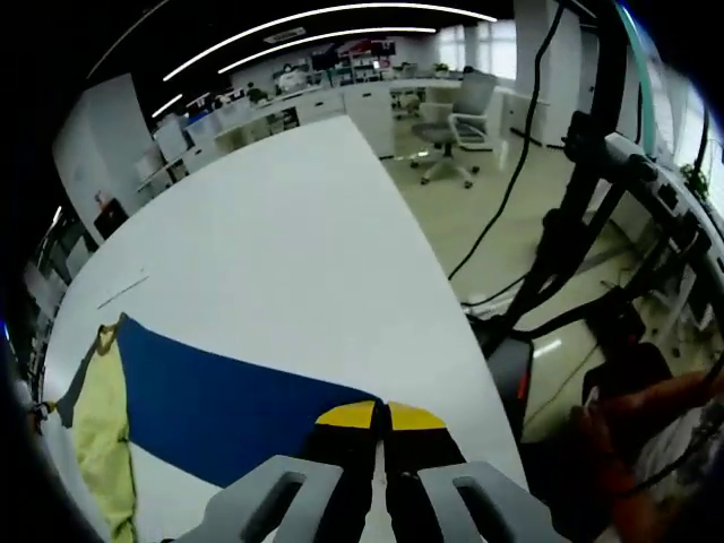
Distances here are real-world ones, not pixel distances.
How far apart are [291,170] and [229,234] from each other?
193mm

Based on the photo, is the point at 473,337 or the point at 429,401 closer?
the point at 429,401

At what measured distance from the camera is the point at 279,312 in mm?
206

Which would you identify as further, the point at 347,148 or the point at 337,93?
the point at 337,93

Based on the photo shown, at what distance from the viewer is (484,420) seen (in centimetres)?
13.2

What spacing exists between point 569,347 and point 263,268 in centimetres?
131.1

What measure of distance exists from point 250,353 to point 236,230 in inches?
8.38

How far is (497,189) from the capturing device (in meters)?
1.604

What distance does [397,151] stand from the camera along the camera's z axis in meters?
2.136

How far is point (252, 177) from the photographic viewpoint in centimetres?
43.2

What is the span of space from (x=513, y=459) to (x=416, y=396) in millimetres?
85

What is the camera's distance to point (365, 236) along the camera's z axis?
9.92 inches

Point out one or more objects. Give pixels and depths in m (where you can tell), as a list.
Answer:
- black stand (566, 249)
- blue sleeve (215, 402): 0.150 m
- office chair (441, 141): 1.368 m

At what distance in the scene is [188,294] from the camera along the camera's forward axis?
9.51 inches

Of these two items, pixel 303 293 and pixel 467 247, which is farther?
pixel 467 247

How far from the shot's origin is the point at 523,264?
3.860 feet

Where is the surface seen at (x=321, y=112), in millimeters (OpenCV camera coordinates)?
(-445, -1498, 1559)

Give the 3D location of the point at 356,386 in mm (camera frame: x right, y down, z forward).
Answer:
(-13, 67, 160)
